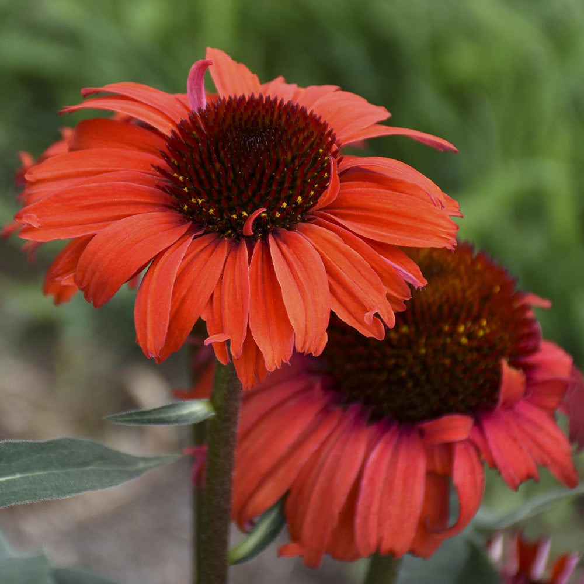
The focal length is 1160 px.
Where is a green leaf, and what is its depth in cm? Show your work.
Location: (167, 413)
Edges: (107, 419), (213, 410)
Span in the image = √((213 - 107)² + (419 - 410)²) = 106 px
Real span ≈ 2.0 cm
Depth = focal length · real span / span in the image = 1160 · 2.0 / 106 = 21.9 cm
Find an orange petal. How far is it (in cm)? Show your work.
Location: (268, 310)
Edges: (257, 241), (277, 366)
Span in the image = √((277 - 257)² + (366 - 241)²) = 127 px
Real span ≈ 2.3 cm
Depth = focal length · real span / span in the image = 1160 · 2.3 / 127 = 21.0 cm
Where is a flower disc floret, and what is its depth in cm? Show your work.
Location: (438, 343)
Edges: (340, 399), (524, 294)
Span in the image = √((524 - 340)² + (399 - 294)²) = 212 px
Real span ≈ 4.9 cm
Depth = focal length · real span / span in the image = 1160 · 4.9 / 212 = 26.8 cm
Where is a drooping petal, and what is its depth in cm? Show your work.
Location: (89, 209)
Edges: (18, 219), (167, 195)
Span in the image = √((167 - 18)² + (219 - 195)²) = 151 px
Real span ≈ 2.9 cm
Depth = focal length · real span / span in the image = 1160 · 2.9 / 151 = 22.3 cm
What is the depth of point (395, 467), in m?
0.246
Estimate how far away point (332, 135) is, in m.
0.242
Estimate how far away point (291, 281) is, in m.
0.213
